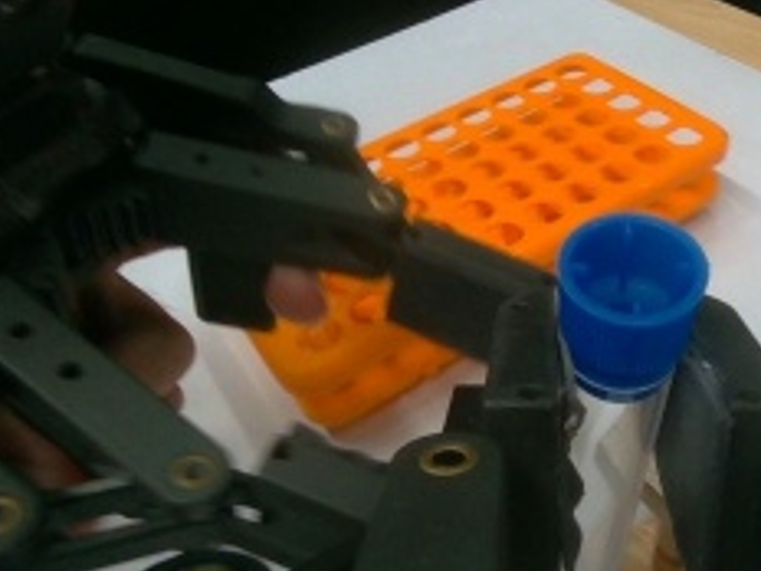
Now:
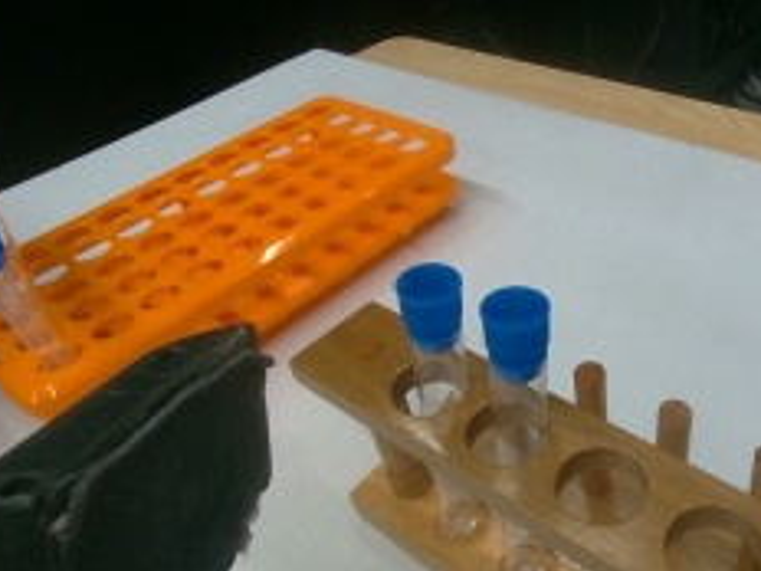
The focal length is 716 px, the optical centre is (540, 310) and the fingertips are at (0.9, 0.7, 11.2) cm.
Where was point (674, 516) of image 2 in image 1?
out of view
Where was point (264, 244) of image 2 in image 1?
[526, 236]
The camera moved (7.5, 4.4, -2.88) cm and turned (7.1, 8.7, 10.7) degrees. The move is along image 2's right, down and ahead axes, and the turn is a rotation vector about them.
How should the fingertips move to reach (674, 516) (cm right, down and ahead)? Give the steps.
Match in image 1: out of view, so can't triangulate
Depth ≈ 16.5 cm
Right of the camera = (x - centre x) * depth / focal length = (674 - 540) * 16.5 / 716 = 3.1 cm
Down from the camera = (y - centre y) * depth / focal length = (516 - 310) * 16.5 / 716 = 4.7 cm
Offset = (right, down, depth) - fingertips = (3.1, 4.7, 16.5) - (0.9, 0.7, 11.2) = (2.2, 4.0, 5.3) cm
If I closed now, would that point be between the fingertips? no
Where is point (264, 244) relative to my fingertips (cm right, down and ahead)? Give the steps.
Match in image 1: (526, 236)
Lens distortion: small
With the camera's turn undone = (526, 236) rotated by (-7.1, -8.7, -10.7) degrees = (411, 338)
Parallax in x = 411 - 264 = 147 px
Pixels from centre = 411 - 540 = -129 px
Depth = (focal length * move right - pixels from centre * move ahead) / parallax = (716 * 7.5 - (-129) * (-2.88)) / 147 = (5370 - 371.52) / 147 = 4998.48 / 147 = 34.0 cm
Right of the camera = (x - centre x) * depth / focal length = (264 - 540) * 34.0 / 716 = -13.1 cm
Down from the camera = (y - centre y) * depth / focal length = (244 - 310) * 34.0 / 716 = -3.1 cm
Offset = (right, down, depth) - fingertips = (-13.1, -3.1, 34.0) - (0.9, 0.7, 11.2) = (-14.0, -3.8, 22.8) cm
If I closed now, would that point be between the fingertips? no
